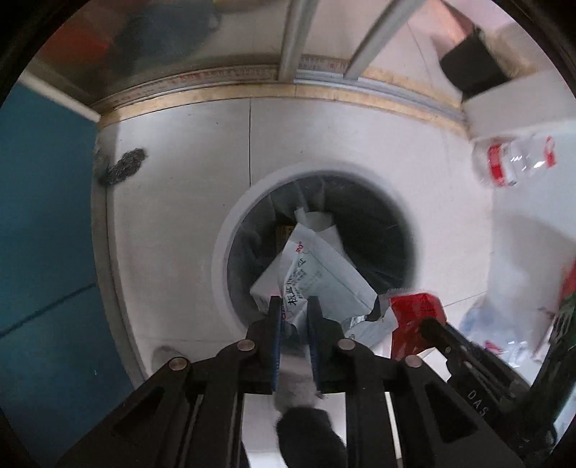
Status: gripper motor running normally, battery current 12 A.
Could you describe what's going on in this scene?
A black gripper is reaching down over a round, open container with a pale rim and dark inside, standing on a light tiled floor. There is crumpled clear and white wrapping at the gripper, with a bit of red beside it. Metal legs or rails stand at the top, and a clear bottle lies towards the upper right.

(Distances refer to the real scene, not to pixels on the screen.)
Say how far the spot at (336, 339) is from the spot at (388, 222).
About 23.4 cm

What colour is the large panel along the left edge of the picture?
Dark blue.

I'd like the distance from the camera to the spot at (388, 222).
About 27.9 cm

The spot at (129, 93) vs the white wrapper at (317, 277), which is nearer the lens?
The white wrapper at (317, 277)

Range to the spot at (121, 285)?
About 48.8 cm

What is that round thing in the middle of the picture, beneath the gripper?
It looks like an open bin or bucket with a pale rim and a dark inside.

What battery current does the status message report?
The status message reports a battery current of 12 A.

